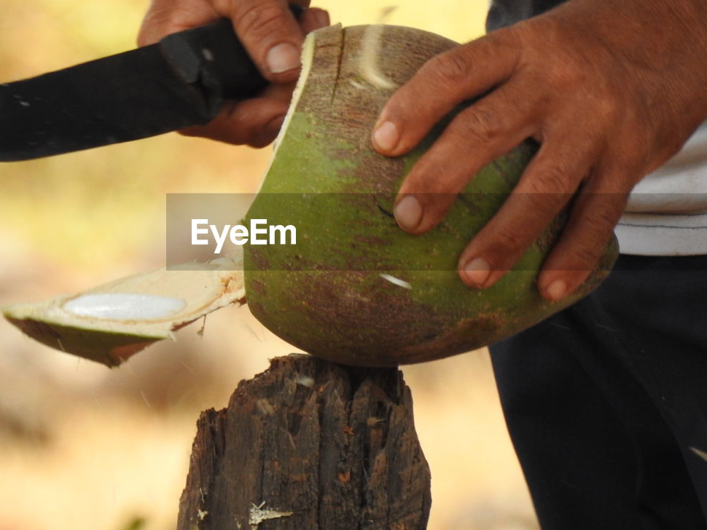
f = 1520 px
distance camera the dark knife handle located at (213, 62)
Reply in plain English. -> It's 0.745 metres away.
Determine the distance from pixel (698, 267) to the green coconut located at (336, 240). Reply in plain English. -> approx 0.235 metres
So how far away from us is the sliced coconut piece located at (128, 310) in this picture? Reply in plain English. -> Looks like 0.773 metres.
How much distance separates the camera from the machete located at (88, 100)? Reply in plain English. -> The depth is 0.746 metres.
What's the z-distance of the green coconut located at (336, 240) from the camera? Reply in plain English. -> About 0.670 metres.
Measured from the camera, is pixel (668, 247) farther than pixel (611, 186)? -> yes
